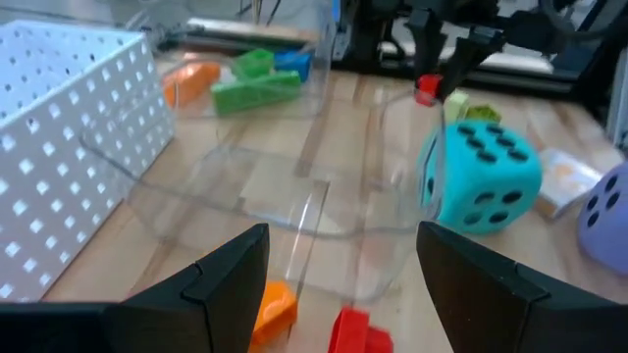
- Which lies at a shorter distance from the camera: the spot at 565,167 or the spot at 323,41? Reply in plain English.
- The spot at 565,167 sits closer.
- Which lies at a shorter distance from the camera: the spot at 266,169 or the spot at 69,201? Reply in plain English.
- The spot at 69,201 sits closer.
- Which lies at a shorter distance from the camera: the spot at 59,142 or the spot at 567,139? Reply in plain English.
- The spot at 59,142 sits closer.
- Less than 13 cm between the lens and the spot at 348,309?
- No.
